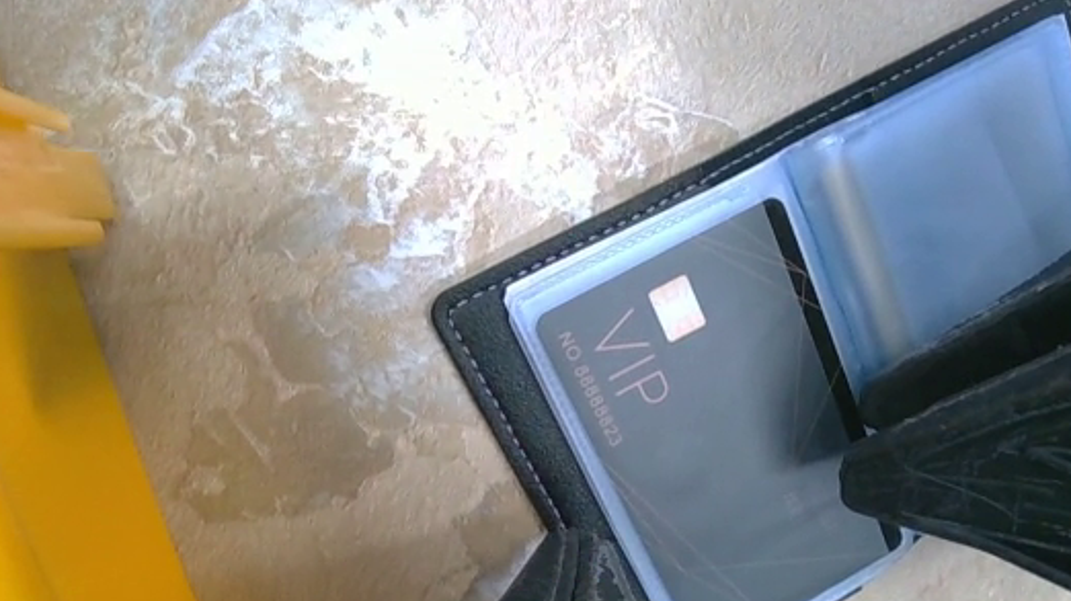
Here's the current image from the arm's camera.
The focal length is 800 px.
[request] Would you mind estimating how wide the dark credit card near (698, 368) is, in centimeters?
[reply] 5.4
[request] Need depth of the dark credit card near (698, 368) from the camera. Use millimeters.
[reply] 159
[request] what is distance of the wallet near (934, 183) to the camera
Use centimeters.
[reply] 16.7
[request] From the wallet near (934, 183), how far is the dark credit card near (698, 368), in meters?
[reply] 0.065
